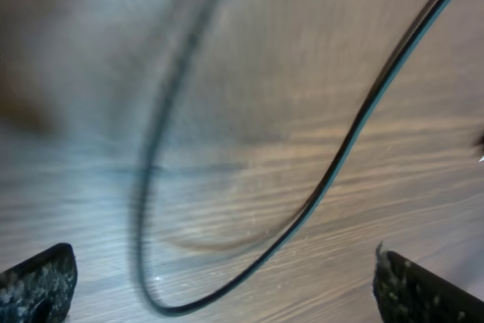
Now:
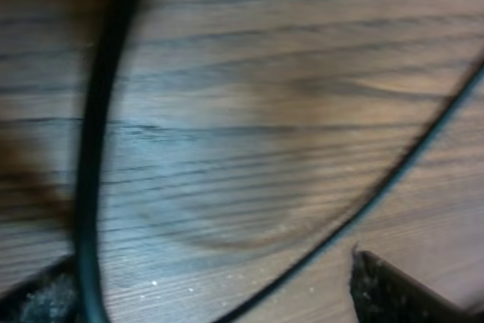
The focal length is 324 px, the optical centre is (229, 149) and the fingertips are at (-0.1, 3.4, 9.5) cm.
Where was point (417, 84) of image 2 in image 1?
[323, 133]
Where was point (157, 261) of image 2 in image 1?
[160, 260]
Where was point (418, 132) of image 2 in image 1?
[331, 161]
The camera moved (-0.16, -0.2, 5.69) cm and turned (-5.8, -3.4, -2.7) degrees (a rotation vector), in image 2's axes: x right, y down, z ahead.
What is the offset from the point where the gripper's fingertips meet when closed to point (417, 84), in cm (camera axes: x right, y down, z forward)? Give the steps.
In image 1: (323, 133)
Lens distortion: small
Corrected for the turn = (323, 133) rotated by (5.8, 3.4, 2.7) degrees = (347, 104)
Disparity in x = 347 − 417 = -70 px
Pixels from centre = 347 − 229 = 118 px
Depth = (focal length × move right − pixels from centre × move ahead) ÷ disparity = (324 × (-0.16) − 118 × 5.69) ÷ (-70) = (-51.84 − 671.42) ÷ (-70) = -723.26 ÷ (-70) = 10.3 cm
Right of the camera = (x − centre x) × depth ÷ focal length = (417 − 229) × 10.3 ÷ 324 = 6.0 cm
Down from the camera = (y − centre y) × depth ÷ focal length = (84 − 149) × 10.3 ÷ 324 = -2.1 cm
Offset = (right, down, depth) − fingertips = (6.0, -2.1, 10.3) − (-0.1, 3.4, 9.5) = (6.1, -5.5, 0.8) cm
Between the fingers? no
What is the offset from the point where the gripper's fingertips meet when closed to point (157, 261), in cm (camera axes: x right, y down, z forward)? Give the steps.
In image 1: (160, 260)
Lens distortion: small
Corrected for the turn = (160, 260) rotated by (5.8, 3.4, 2.7) degrees = (177, 221)
Disparity in y = 221 − 261 = -40 px
Pixels from centre = 221 − 149 = 72 px
Depth = (focal length × move down − pixels from centre × move ahead) ÷ disparity = (324 × (-0.2) − 72 × 5.69) ÷ (-40) = (-64.8 − 409.68) ÷ (-40) = -474.48 ÷ (-40) = 11.9 cm
Right of the camera = (x − centre x) × depth ÷ focal length = (157 − 229) × 11.9 ÷ 324 = -2.6 cm
Down from the camera = (y − centre y) × depth ÷ focal length = (261 − 149) × 11.9 ÷ 324 = 4.1 cm
Offset = (right, down, depth) − fingertips = (-2.6, 4.1, 11.9) − (-0.1, 3.4, 9.5) = (-2.5, 0.7, 2.4) cm
Between the fingers? no
